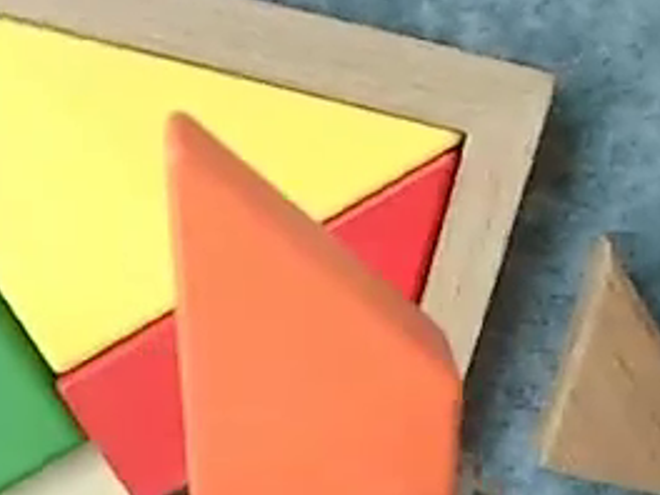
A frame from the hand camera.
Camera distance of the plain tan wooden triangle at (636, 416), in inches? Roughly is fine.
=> 6 in.
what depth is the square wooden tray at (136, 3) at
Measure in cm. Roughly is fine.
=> 16 cm.
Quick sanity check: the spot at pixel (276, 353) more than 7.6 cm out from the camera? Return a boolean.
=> True
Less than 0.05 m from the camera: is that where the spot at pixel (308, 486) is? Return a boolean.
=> False
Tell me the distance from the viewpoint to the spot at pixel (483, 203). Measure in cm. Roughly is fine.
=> 16 cm.
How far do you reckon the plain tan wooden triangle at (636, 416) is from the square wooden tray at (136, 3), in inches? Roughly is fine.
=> 4 in.
